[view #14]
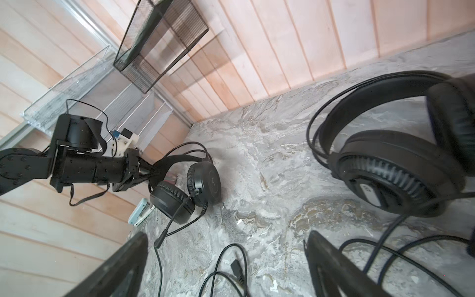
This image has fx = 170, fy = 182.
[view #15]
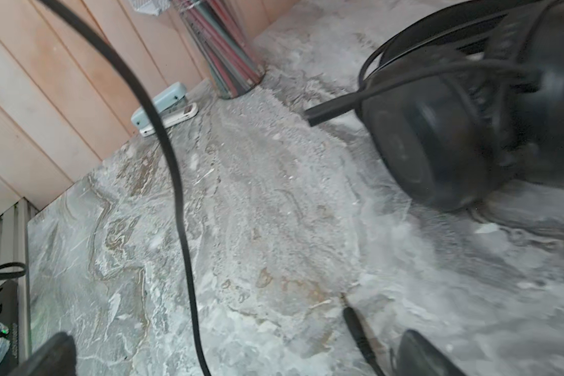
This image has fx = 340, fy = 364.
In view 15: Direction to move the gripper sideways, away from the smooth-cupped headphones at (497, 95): left.
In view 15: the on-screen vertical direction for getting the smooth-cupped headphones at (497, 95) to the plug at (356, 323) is down
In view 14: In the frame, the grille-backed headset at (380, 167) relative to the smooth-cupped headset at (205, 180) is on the right.
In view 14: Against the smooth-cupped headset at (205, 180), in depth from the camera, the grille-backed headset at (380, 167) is closer.
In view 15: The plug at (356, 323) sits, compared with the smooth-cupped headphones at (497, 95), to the left in the photo.
